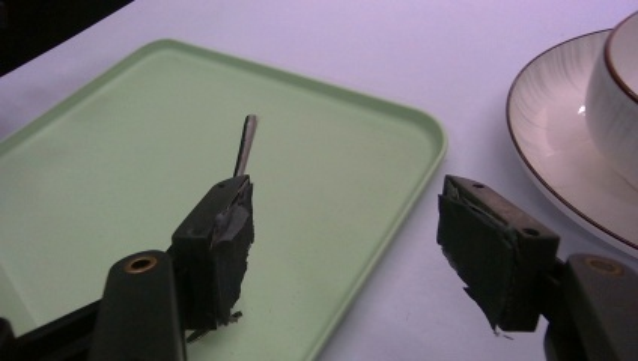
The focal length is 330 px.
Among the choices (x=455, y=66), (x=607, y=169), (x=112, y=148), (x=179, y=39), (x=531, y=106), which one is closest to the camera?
(x=607, y=169)

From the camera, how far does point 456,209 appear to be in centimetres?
8.8

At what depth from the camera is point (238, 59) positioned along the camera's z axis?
13.05 inches

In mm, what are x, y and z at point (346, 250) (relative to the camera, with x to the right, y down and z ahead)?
(17, 42, 194)

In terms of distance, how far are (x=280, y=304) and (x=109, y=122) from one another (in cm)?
27.2

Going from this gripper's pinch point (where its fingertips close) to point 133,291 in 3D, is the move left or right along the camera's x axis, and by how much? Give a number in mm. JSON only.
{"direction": "left", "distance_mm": 42}

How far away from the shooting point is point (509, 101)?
197 millimetres

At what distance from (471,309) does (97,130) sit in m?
0.358

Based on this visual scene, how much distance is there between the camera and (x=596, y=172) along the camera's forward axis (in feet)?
0.611

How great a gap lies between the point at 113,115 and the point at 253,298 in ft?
0.871

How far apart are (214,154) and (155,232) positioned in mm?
75

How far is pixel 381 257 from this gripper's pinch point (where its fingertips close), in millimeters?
88

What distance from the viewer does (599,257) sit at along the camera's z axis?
6.5 centimetres

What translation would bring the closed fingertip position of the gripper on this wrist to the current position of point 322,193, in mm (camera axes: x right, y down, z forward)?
(-6, 2, 110)

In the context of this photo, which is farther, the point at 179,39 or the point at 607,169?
the point at 179,39

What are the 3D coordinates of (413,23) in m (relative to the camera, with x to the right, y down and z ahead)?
(0.095, -0.158, 0.327)

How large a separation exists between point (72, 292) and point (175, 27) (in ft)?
1.168

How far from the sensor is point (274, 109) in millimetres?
287

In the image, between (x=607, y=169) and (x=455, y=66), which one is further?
(x=455, y=66)

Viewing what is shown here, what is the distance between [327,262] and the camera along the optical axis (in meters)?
0.192

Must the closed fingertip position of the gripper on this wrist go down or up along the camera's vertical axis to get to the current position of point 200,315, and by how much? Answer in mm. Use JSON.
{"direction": "down", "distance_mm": 23}

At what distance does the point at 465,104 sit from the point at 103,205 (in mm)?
293

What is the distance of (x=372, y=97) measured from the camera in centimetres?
25.3

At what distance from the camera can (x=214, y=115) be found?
299mm

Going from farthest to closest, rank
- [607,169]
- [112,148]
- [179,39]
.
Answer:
[179,39] → [112,148] → [607,169]

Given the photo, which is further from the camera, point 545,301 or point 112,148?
point 112,148

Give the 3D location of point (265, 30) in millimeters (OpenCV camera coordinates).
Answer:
(-61, -174, 379)
